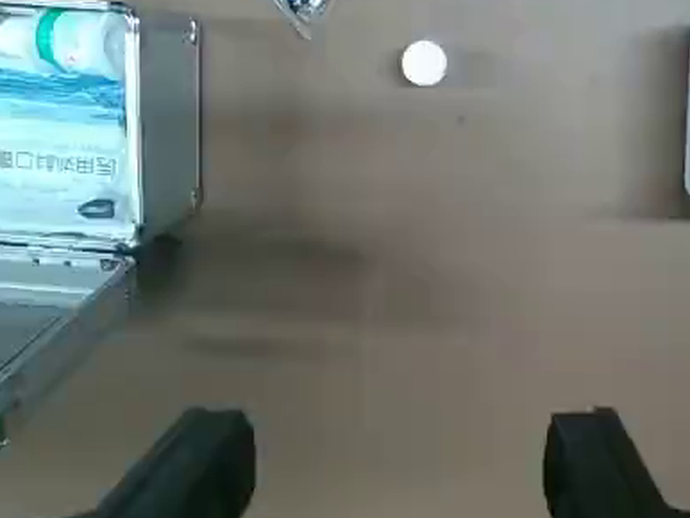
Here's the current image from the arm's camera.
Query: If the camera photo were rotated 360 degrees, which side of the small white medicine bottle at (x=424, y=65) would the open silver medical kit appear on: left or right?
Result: Left
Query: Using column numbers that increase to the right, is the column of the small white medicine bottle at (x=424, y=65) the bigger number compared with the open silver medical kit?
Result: Yes
